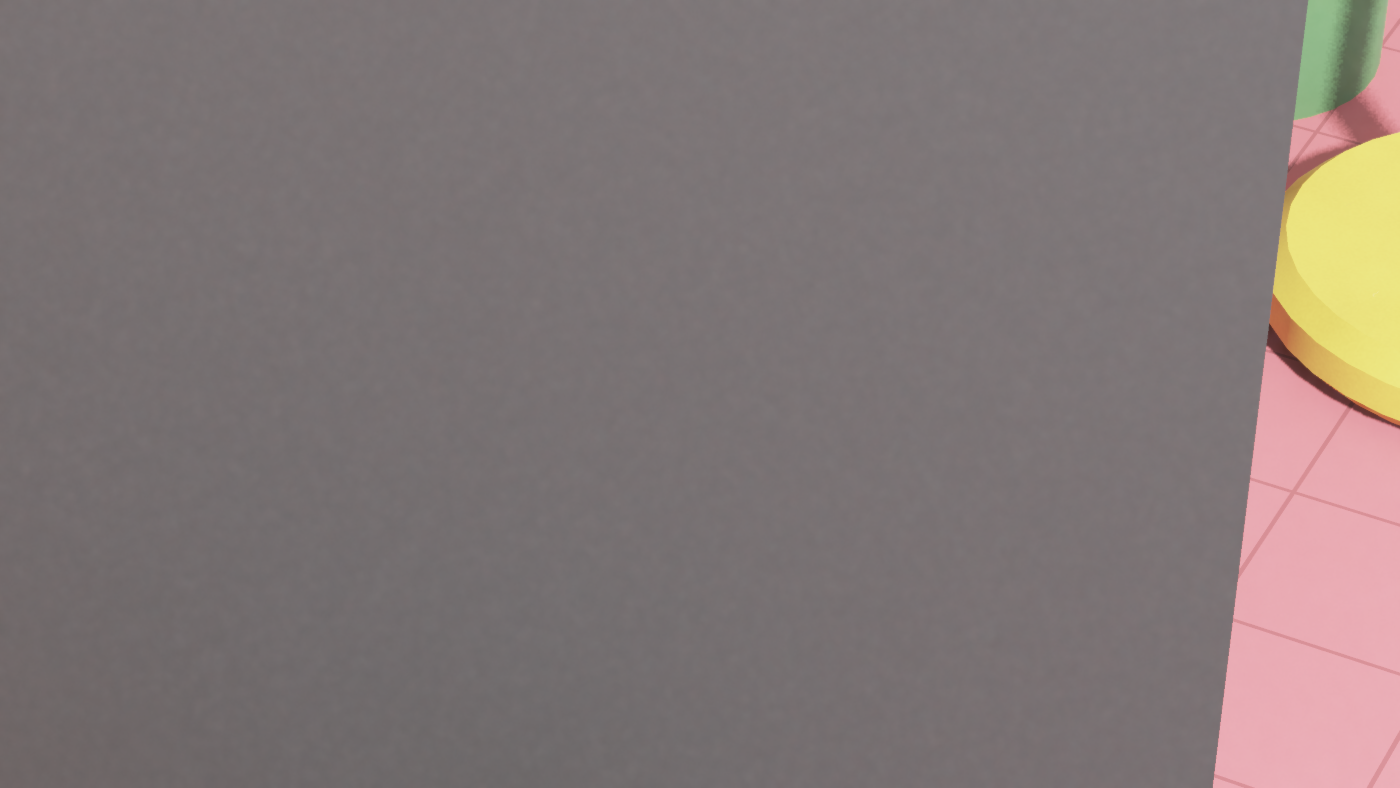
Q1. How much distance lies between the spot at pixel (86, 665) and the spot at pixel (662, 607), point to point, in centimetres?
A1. 8.6cm

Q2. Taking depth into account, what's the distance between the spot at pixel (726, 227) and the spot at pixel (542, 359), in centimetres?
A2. 3.4cm

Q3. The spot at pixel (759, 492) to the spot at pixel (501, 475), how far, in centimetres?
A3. 3.6cm

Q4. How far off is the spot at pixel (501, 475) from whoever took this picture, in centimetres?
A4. 53.1cm

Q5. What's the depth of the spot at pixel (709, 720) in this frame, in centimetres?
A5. 55.6cm

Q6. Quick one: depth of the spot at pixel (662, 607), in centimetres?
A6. 54.4cm

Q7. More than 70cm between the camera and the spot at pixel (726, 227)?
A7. nope

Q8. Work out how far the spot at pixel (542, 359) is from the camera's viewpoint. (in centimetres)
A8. 51.9cm

